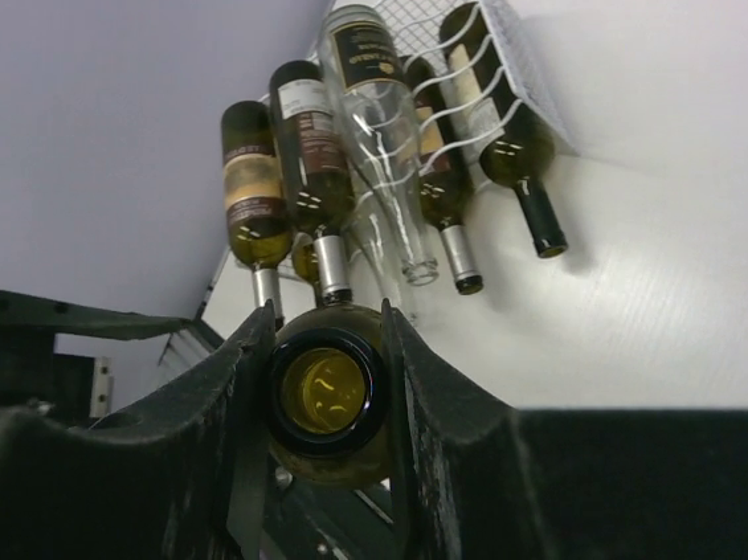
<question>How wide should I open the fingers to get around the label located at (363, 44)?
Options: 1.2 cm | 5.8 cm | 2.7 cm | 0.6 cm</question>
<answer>5.8 cm</answer>
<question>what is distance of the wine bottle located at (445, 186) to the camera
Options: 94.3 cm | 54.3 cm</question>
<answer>54.3 cm</answer>
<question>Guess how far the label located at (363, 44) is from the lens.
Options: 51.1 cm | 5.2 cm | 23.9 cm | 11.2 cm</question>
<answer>51.1 cm</answer>
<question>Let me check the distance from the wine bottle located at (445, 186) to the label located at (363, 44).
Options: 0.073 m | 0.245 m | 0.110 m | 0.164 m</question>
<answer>0.164 m</answer>
